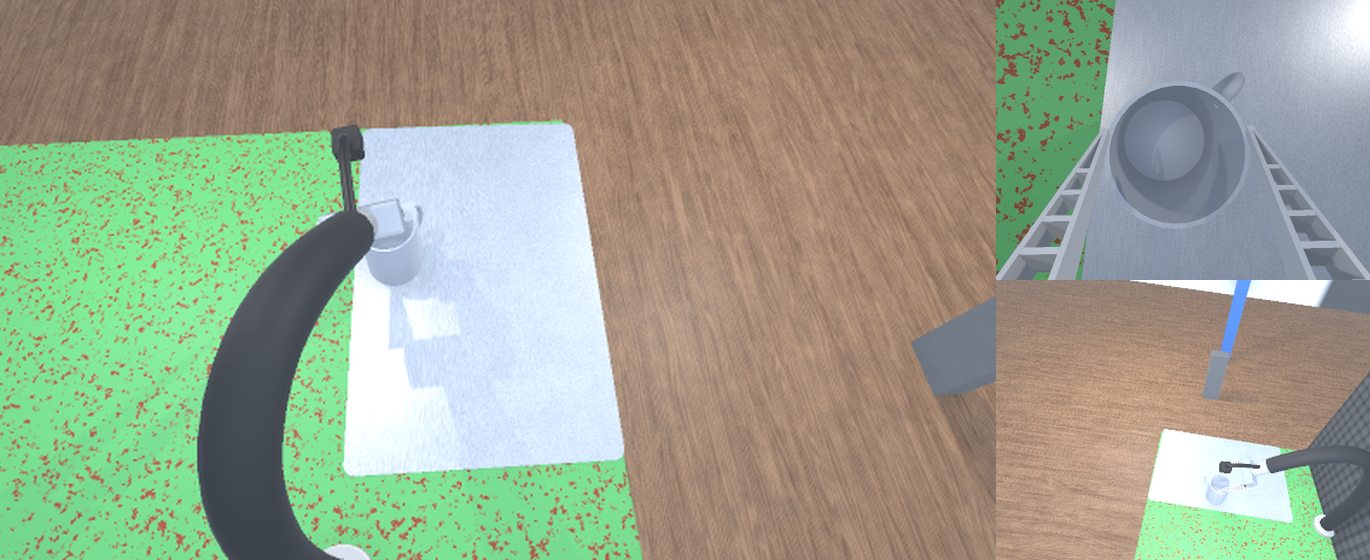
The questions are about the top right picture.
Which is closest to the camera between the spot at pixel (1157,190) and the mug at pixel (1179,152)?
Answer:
the spot at pixel (1157,190)
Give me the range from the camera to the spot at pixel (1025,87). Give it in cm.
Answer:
23.9 centimeters
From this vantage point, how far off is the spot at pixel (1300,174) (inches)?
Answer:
11.4 inches
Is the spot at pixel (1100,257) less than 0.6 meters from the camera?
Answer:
yes
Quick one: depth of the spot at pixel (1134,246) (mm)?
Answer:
268 millimeters
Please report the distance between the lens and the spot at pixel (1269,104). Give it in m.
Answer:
0.278 meters
